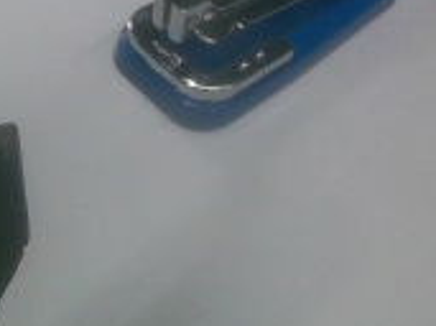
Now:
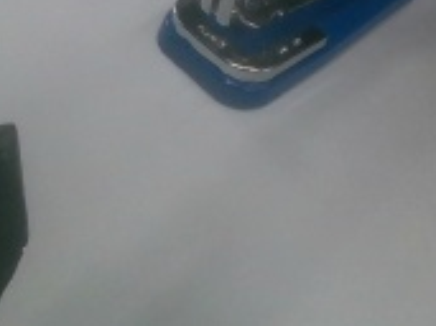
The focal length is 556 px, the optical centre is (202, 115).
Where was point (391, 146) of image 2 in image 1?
[365, 165]
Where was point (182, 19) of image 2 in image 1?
[136, 35]
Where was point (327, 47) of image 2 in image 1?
[294, 60]
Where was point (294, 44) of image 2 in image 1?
[256, 59]
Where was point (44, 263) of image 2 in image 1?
out of view
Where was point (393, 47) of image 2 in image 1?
[370, 55]
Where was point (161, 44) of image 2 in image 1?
[118, 62]
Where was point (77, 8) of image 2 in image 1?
[30, 27]
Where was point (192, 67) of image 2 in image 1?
[149, 87]
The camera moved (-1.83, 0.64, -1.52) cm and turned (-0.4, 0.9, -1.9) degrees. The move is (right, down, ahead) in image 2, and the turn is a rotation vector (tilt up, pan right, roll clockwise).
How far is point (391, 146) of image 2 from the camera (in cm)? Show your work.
In image 1: (365, 165)
Lens distortion: small
With the camera's turn undone = (365, 165) rotated by (0.4, -0.9, 1.9) degrees = (354, 166)
Disparity in x = 354 − 391 = -37 px
Pixels from centre = 354 − 202 = 152 px
Depth = (focal length × move right − pixels from centre × move ahead) ÷ disparity = (556 × (-1.83) − 152 × (-1.52)) ÷ (-37) = (-1017.48 − (-231.04)) ÷ (-37) = -786.44 ÷ (-37) = 21.3 cm
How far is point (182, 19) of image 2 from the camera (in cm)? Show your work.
In image 1: (136, 35)
Lens distortion: small
With the camera's turn undone = (136, 35) rotated by (0.4, -0.9, 1.9) degrees = (130, 29)
Disparity in x = 130 − 182 = -52 px
Pixels from centre = 130 − 202 = -72 px
Depth = (focal length × move right − pixels from centre × move ahead) ÷ disparity = (556 × (-1.83) − (-72) × (-1.52)) ÷ (-52) = (-1017.48 − 109.44) ÷ (-52) = -1126.92 ÷ (-52) = 21.7 cm
